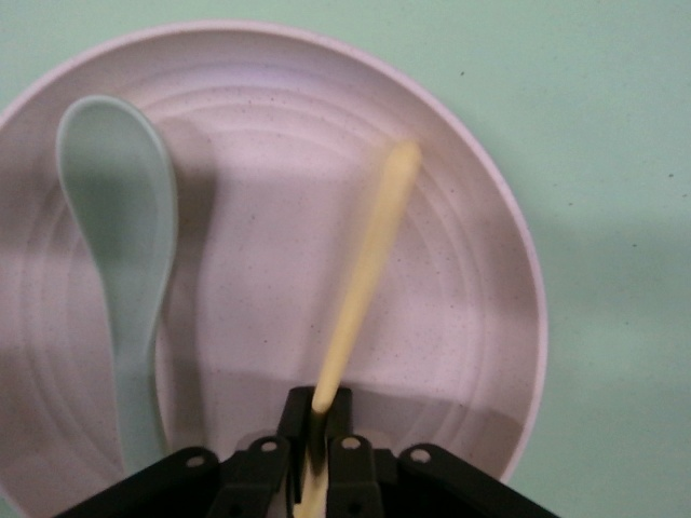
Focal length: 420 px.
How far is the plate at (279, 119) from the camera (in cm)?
14.5
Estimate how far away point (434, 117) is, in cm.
13.1
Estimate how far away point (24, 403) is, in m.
0.152
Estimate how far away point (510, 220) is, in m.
0.132
